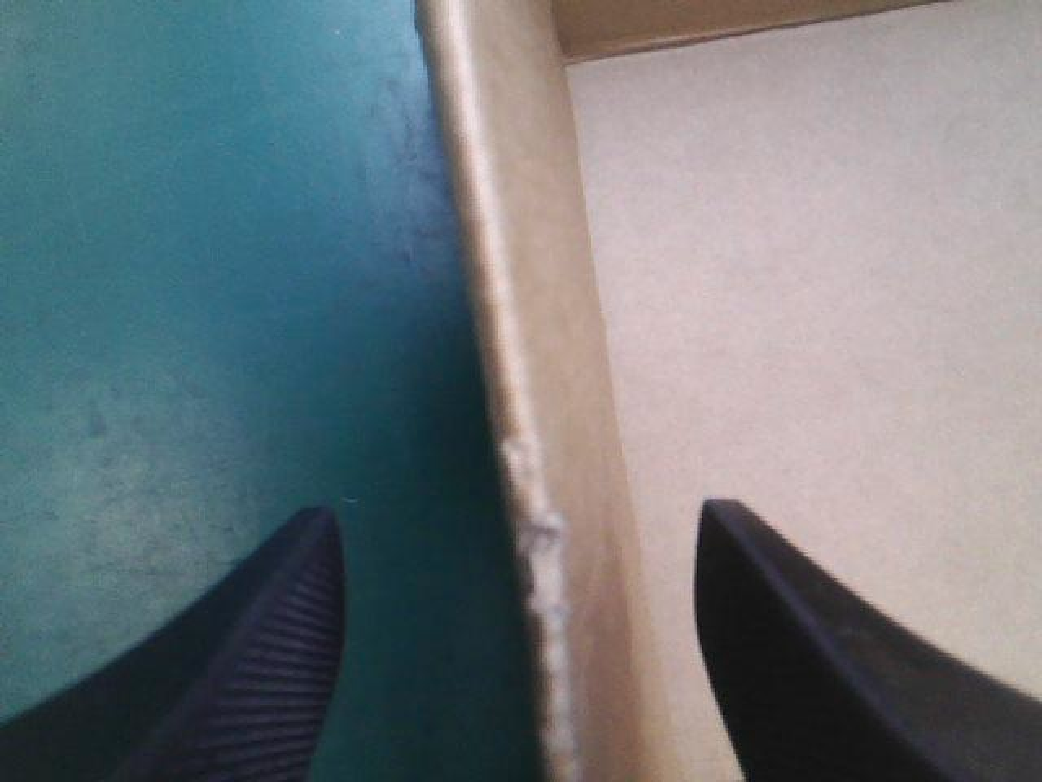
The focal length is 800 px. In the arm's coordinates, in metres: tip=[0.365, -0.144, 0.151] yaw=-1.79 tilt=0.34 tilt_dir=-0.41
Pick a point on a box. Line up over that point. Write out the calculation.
Box: at (754, 248)
Spot straight below the gripper: (502, 479)
Gap right in the image ≈ 0.057 m
Gap up in the image ≈ 0.051 m
Image right, in the arm's axes = (cos(yaw), sin(yaw)) = (cos(-1.79), sin(-1.79)) = (-0.217, -0.976)
Image up, in the arm's axes = (-sin(yaw), cos(yaw)) = (0.976, -0.217)
Move = gap right × image right + gap up × image up = 0.057 × (-0.217, -0.976) + 0.051 × (0.976, -0.217) = (0.037, -0.067) m
Goal = tip + move = (0.365, -0.144) + (0.037, -0.067) = (0.402, -0.211) m
Distance to move = √(0.037² + (-0.067)²) = 0.077 m
Lined up before moving (within 0.02 m)? 0.077 ≥ 0.02, so no
